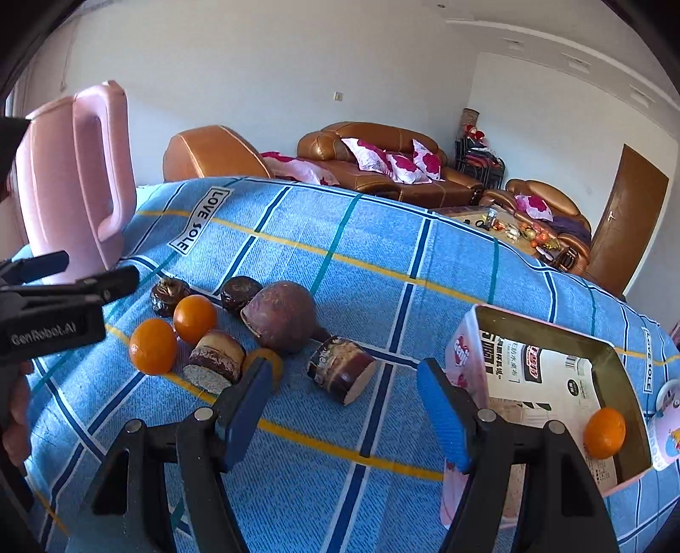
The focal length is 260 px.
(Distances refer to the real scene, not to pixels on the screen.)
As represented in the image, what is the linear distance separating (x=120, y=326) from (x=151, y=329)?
6.3 cm

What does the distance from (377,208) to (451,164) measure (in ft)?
13.095

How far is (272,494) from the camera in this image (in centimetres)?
10.0

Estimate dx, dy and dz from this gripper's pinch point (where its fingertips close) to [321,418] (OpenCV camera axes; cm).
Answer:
(-1.3, 3.8, 1.3)

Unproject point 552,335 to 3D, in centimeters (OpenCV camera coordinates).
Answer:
(19.0, 3.8, 17.8)

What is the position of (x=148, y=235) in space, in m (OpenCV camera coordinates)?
(-0.240, -0.071, 0.253)

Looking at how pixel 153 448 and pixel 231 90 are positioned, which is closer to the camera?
pixel 153 448

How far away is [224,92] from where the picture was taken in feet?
4.732

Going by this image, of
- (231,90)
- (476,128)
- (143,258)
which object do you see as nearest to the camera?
(143,258)

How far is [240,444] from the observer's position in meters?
0.070

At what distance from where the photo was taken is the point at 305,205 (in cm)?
26.1

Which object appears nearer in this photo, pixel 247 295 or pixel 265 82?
pixel 247 295

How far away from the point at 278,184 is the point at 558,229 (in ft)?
10.859

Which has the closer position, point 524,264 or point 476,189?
point 524,264

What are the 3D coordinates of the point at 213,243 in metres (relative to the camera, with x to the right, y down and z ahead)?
(-0.130, -0.050, 0.238)

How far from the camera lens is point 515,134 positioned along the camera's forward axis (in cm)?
275.5

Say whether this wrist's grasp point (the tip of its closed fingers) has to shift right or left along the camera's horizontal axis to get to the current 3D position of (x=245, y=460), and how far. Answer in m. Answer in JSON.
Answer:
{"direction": "left", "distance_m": 0.054}

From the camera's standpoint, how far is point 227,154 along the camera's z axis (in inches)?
33.17

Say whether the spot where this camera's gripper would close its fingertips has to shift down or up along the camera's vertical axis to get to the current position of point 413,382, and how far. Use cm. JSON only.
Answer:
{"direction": "down", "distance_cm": 2.5}

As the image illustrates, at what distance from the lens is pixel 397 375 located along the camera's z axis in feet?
0.567

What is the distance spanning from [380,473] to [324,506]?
36 mm

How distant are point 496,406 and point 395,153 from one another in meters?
2.716

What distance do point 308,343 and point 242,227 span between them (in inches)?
5.68

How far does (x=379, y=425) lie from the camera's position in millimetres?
143

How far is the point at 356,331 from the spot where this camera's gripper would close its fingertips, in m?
0.071

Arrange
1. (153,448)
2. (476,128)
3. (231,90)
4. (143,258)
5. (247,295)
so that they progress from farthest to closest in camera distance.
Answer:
(476,128), (231,90), (143,258), (247,295), (153,448)

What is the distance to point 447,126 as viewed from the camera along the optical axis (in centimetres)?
313.1
